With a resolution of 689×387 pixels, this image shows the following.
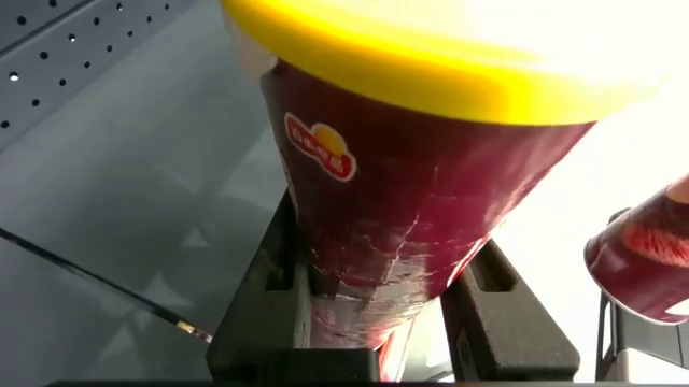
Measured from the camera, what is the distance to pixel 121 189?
248 millimetres

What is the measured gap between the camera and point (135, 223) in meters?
0.237

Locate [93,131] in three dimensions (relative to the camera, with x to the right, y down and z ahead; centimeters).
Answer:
(-19.1, -5.3, 27.2)

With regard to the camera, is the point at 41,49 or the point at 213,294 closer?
the point at 213,294

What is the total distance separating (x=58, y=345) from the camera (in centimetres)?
19.7

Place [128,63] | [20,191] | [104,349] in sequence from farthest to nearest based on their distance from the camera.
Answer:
[128,63], [20,191], [104,349]

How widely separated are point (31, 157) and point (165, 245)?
0.406 ft

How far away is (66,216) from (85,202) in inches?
0.54

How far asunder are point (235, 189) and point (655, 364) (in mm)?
479

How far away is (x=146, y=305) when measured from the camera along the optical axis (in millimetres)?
212

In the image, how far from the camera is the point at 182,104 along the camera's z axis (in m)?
0.295

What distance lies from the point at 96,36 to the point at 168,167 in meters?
0.138

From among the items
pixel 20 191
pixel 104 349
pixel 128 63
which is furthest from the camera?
pixel 128 63

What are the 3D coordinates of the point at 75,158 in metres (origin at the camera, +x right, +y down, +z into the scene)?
(-0.194, -0.031, 0.258)

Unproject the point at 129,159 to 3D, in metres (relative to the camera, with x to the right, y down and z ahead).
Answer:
(-0.157, -0.030, 0.262)

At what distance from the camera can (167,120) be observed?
0.284m

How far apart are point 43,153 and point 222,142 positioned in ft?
0.405

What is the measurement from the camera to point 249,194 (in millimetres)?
258

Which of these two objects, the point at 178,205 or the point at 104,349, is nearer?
the point at 104,349

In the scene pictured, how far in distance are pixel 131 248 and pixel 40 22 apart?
0.592ft

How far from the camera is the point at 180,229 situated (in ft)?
0.783

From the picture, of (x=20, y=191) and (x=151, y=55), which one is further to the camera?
(x=151, y=55)

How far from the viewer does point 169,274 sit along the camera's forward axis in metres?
0.222
